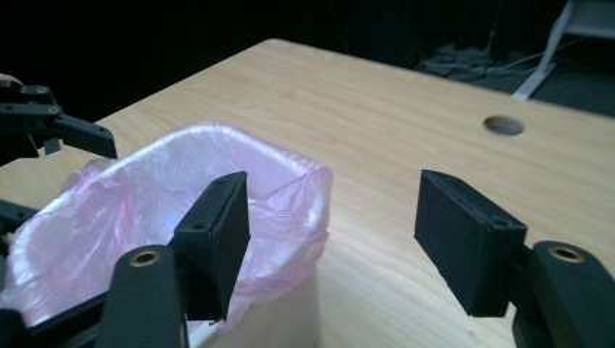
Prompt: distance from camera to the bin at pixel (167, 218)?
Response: 0.192 m

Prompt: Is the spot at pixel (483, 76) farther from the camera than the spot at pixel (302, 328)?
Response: yes

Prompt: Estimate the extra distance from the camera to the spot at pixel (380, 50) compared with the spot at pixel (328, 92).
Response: 1.141 m

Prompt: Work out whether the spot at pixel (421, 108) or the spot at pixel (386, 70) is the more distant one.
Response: the spot at pixel (386, 70)

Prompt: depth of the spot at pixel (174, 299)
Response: 0.053 m

